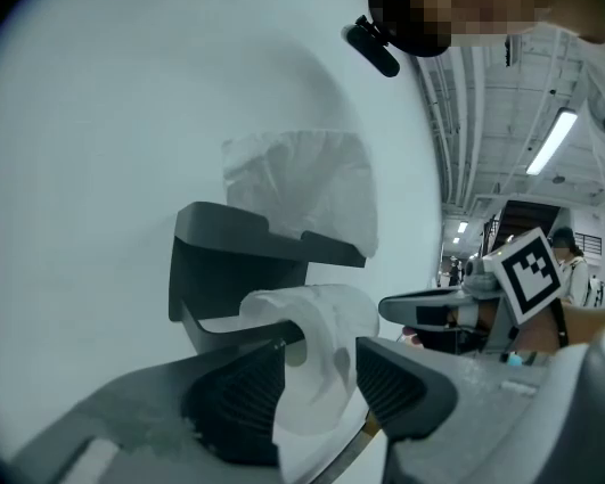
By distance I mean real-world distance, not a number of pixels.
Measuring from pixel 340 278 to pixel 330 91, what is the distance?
34.8cm

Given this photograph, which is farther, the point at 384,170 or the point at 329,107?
the point at 384,170

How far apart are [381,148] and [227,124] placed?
406mm

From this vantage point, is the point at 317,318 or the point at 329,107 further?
the point at 329,107

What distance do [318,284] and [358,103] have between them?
0.389 meters

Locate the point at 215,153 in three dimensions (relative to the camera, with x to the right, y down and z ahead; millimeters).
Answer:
(-83, -84, 147)

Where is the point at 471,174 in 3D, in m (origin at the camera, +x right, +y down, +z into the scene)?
(2.418, -1.019, 1.751)

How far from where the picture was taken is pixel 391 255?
553 millimetres

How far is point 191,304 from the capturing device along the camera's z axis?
146 mm

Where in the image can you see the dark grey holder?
(235,247)

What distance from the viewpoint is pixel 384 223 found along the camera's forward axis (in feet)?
1.541

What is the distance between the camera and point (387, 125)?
0.432 m

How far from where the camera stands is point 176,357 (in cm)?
13.5

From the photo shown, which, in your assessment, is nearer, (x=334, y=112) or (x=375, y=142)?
(x=334, y=112)

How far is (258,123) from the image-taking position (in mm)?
171

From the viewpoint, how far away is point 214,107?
0.136 m

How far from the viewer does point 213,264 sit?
0.157m

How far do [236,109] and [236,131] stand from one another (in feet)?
0.081
